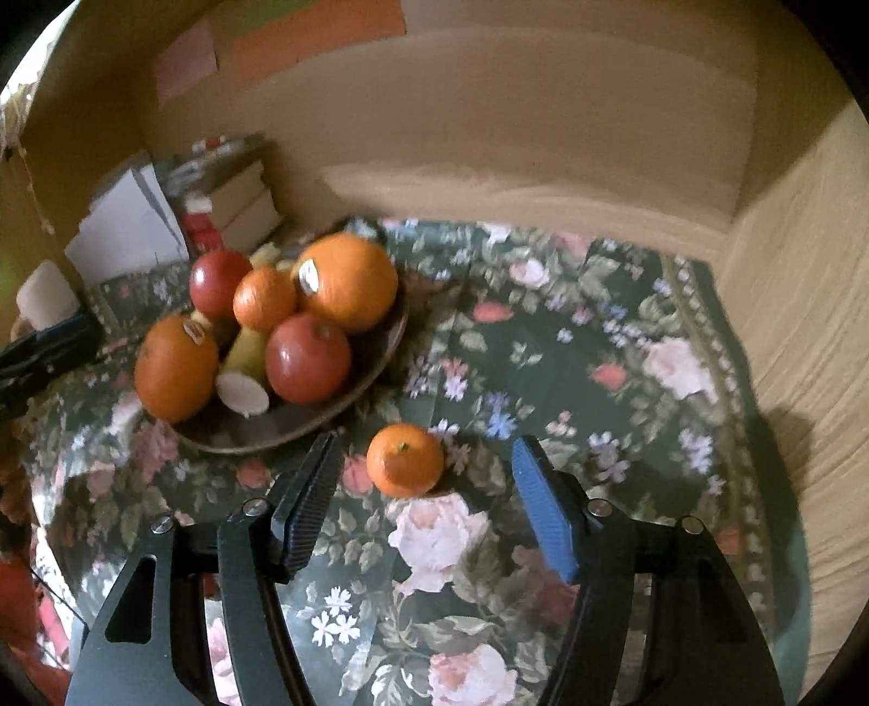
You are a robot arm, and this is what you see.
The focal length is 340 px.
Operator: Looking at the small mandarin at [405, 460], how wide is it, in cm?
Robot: around 3.5 cm
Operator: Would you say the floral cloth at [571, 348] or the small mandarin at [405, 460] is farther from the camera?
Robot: the floral cloth
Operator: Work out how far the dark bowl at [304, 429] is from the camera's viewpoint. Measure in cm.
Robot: around 15.4 cm
